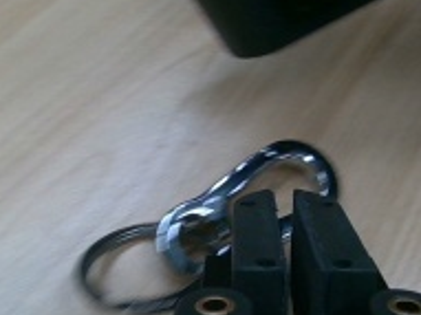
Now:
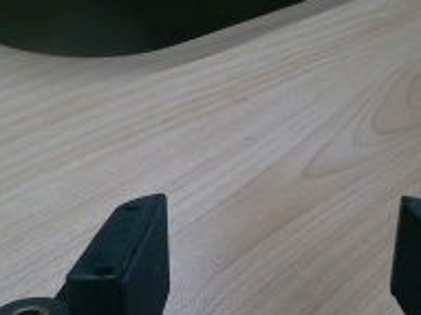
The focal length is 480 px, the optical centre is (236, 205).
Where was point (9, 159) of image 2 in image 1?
out of view
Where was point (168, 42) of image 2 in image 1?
out of view
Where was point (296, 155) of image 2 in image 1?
out of view
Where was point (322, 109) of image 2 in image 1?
out of view
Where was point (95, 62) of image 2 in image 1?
out of view
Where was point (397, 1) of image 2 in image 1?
out of view
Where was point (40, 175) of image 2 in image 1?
out of view
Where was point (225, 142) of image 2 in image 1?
out of view
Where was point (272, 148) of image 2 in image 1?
out of view
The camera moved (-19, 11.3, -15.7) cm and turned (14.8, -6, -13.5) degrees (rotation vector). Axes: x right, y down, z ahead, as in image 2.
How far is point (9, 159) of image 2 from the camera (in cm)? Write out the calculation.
Same point in image 1: out of view, so can't triangulate
Estimated depth ≈ 16.2 cm
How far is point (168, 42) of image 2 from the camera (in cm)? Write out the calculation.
Same point in image 1: out of view, so can't triangulate
Estimated depth ≈ 21.6 cm
